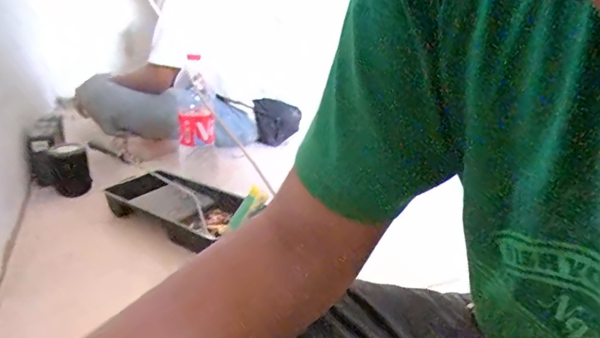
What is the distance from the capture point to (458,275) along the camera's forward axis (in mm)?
789

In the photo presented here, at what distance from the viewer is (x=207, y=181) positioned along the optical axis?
1.15 metres

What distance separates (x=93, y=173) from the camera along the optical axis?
44.05 inches

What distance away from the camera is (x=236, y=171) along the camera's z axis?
49.36 inches

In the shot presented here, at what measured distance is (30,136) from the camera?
3.383ft

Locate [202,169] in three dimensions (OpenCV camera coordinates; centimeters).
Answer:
(-25.5, 0.1, 110.3)

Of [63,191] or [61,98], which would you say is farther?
[61,98]

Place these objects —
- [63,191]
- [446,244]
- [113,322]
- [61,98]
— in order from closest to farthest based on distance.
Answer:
[113,322] < [446,244] < [63,191] < [61,98]

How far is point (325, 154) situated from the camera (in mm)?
287

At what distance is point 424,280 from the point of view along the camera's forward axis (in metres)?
0.79

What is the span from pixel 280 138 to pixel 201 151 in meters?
0.39

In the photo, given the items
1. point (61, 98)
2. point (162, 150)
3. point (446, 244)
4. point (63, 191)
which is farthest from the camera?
point (61, 98)

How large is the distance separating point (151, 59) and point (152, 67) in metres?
0.03

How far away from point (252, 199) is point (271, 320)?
0.52 meters

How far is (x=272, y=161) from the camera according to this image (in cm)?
135.5

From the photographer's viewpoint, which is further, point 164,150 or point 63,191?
point 164,150

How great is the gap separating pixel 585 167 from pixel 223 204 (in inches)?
29.63

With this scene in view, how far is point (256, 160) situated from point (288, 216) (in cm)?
100.7

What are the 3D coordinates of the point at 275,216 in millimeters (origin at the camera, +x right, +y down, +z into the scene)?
(-19, 36, 322)

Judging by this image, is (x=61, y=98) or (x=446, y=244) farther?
(x=61, y=98)

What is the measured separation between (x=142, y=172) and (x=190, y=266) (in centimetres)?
99.7

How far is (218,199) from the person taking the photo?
3.056 ft

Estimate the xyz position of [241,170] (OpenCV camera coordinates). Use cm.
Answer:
(-17.5, 0.4, 126.9)
